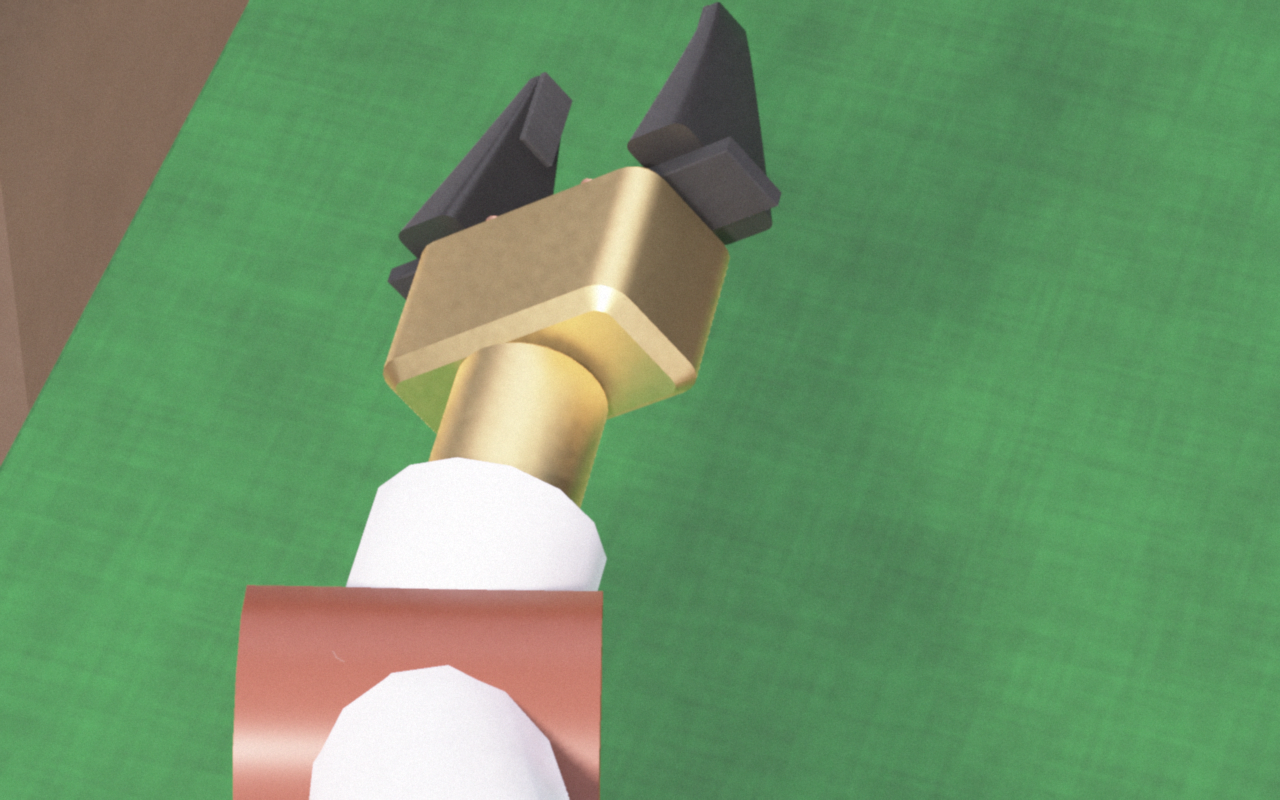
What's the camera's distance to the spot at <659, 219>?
130 centimetres
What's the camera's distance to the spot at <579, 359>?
130 centimetres
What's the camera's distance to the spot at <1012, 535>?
169 centimetres
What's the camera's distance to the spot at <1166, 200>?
180 centimetres
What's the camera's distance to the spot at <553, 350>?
129 centimetres
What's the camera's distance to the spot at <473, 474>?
125 centimetres
